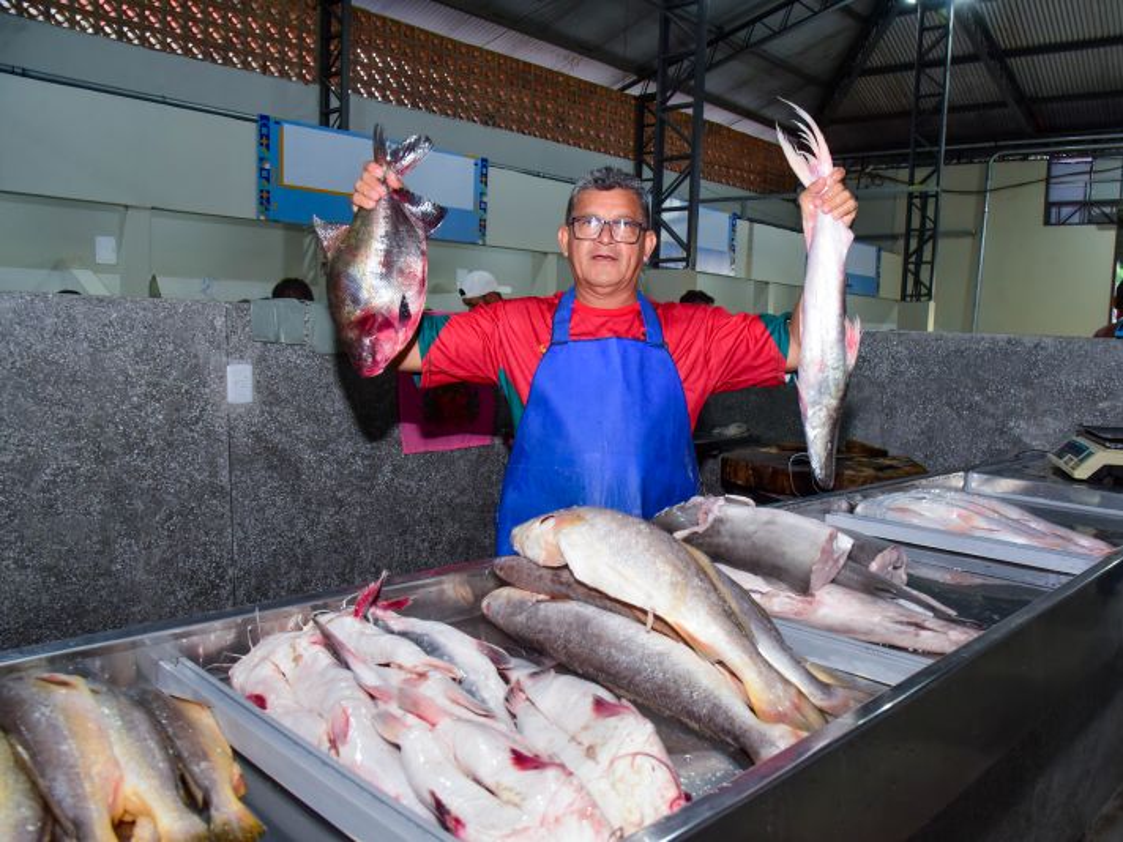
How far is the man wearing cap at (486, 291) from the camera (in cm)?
630.5
